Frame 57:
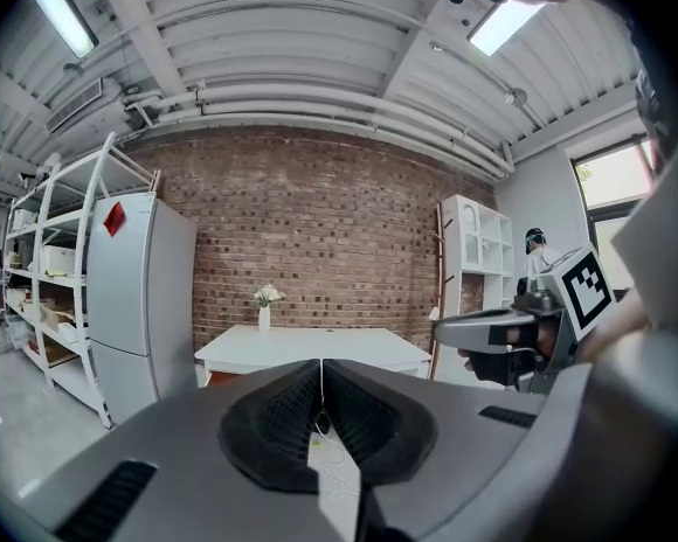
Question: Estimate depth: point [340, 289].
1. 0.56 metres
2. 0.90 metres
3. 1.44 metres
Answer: 3

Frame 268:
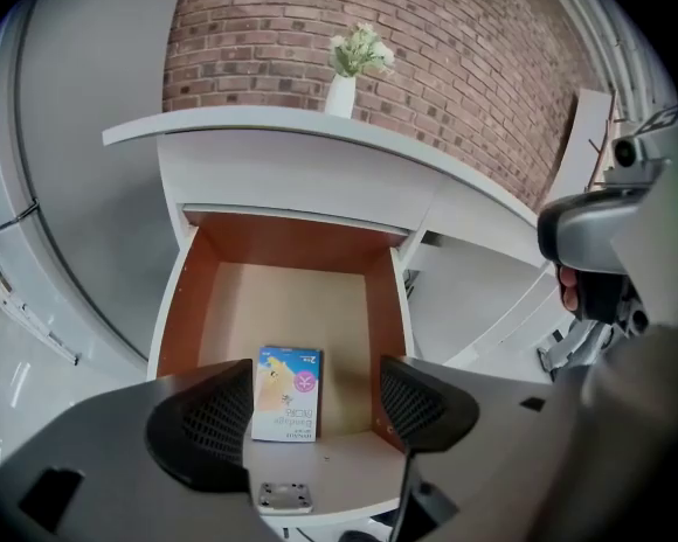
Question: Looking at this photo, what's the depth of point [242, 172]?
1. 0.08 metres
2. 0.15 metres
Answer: 2

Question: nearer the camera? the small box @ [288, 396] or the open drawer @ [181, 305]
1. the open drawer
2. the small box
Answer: 1

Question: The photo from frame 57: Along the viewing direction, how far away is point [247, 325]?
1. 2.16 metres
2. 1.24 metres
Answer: 2

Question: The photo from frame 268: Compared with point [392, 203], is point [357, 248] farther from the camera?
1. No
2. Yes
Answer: 2

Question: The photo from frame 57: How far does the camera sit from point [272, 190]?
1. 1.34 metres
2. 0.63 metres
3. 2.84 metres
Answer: 1

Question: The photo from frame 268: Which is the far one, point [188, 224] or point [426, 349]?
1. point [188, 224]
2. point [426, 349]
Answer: 2

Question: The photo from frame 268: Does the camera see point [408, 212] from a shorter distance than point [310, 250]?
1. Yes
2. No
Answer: 1

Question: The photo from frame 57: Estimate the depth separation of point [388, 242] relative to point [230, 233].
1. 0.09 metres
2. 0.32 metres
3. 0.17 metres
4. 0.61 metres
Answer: 2

